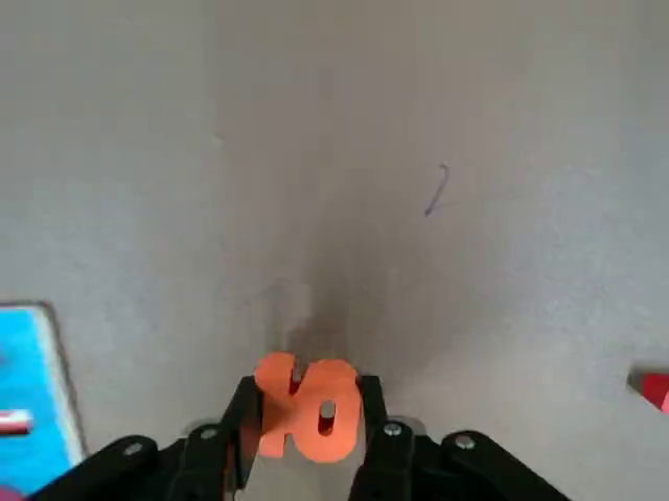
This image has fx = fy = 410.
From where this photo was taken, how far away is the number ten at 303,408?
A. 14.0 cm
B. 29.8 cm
A.
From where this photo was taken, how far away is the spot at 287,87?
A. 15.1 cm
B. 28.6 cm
A.
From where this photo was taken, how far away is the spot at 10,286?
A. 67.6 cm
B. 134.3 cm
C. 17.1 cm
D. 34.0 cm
C.
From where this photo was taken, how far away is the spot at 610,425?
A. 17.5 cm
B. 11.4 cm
A.
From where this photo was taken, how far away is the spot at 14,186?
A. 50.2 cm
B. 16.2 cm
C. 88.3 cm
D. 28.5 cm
B.
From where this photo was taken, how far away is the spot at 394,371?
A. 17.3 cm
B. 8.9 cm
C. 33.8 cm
A.
